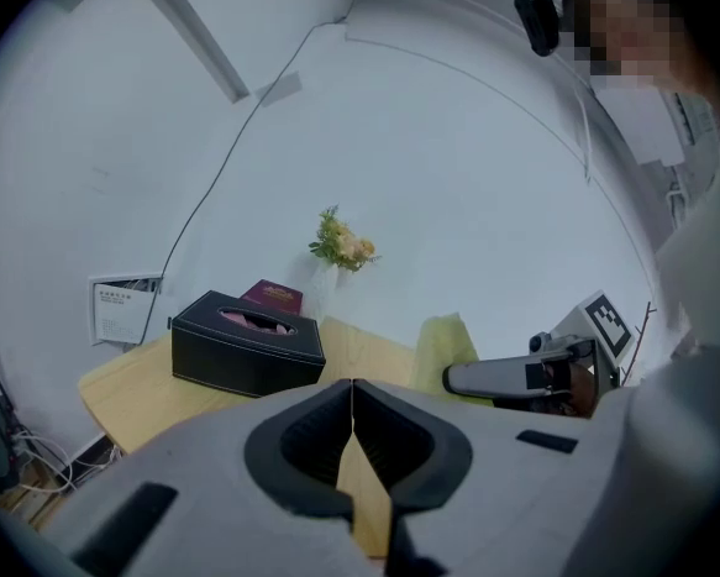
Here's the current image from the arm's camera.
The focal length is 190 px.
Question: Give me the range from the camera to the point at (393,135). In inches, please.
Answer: ~23.6 inches

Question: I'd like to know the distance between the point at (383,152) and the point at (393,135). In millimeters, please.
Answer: ~94 millimeters

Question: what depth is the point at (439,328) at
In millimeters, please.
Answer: ~161 millimeters

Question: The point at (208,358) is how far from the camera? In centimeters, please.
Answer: ~18.7 centimeters

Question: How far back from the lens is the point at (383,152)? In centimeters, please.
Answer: ~60.6 centimeters

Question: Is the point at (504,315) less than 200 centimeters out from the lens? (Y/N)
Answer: Y

